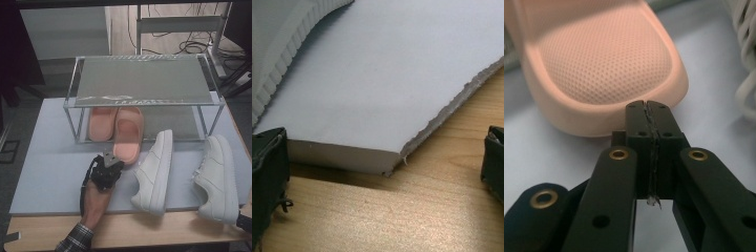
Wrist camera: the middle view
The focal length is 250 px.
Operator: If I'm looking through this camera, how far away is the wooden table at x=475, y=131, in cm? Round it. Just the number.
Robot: 12
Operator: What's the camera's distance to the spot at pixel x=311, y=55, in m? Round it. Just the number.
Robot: 0.13
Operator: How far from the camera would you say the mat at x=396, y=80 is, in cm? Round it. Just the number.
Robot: 12
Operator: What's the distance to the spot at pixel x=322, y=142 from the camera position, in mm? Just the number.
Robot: 95
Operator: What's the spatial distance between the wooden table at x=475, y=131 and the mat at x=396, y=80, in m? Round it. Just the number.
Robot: 0.04
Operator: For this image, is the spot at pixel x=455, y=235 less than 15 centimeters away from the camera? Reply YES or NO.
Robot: YES
